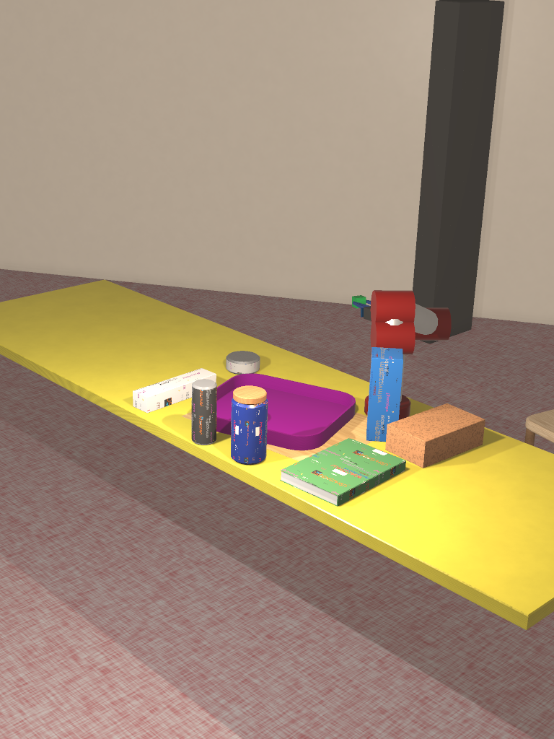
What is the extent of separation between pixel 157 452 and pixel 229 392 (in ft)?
4.653

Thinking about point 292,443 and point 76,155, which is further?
point 76,155

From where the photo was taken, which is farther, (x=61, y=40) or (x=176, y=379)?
(x=61, y=40)

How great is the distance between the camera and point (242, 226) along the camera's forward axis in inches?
220.59

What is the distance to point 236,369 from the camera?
8.719ft

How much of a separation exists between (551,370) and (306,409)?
8.567 ft

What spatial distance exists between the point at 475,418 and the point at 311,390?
415 mm

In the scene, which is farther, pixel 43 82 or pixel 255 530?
pixel 43 82

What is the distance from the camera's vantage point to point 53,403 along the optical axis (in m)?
4.293

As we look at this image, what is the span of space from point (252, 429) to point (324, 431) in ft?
0.651

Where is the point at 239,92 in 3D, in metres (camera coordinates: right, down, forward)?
(-0.189, -1.386, 5.358)

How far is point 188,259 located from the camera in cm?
573.7

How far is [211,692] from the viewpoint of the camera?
266.3cm

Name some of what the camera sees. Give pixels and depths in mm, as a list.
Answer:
- can (242, 362): 2651 mm

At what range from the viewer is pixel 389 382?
227.4 cm

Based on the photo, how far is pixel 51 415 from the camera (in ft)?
13.741

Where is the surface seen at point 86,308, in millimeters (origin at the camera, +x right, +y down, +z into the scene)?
(-553, -177, 3110)

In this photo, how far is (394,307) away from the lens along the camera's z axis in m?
2.359
